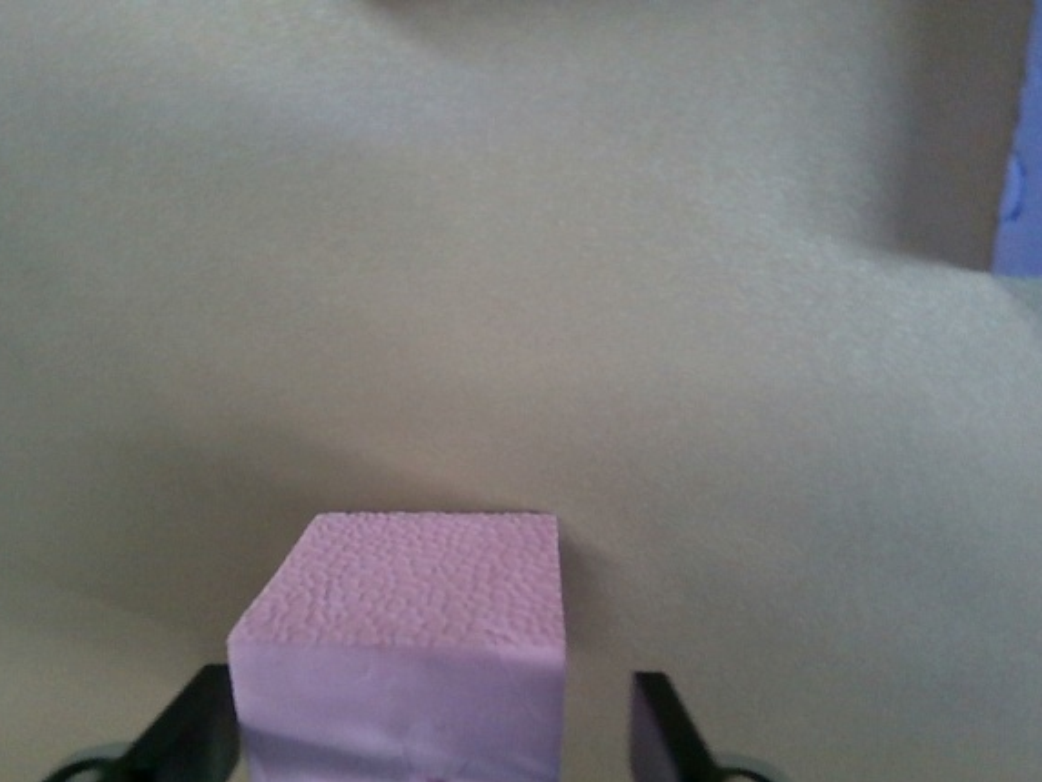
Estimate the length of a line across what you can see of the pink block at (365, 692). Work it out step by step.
True size ~ 5.6 cm
Edge pixels: (235, 692), (562, 692)
Apparent size = 562 - 235 = 327 px
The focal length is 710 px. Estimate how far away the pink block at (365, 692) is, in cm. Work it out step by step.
Distance = focal length * true size / apparent size = 710 * 5.6 / 327 = 12.2 cm
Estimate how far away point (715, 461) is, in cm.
16.6
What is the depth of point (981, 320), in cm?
15.3
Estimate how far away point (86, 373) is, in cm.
16.9
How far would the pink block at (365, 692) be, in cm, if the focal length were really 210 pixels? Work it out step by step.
Distance = focal length * true size / apparent size = 210 * 5.6 / 327 = 3.6 cm
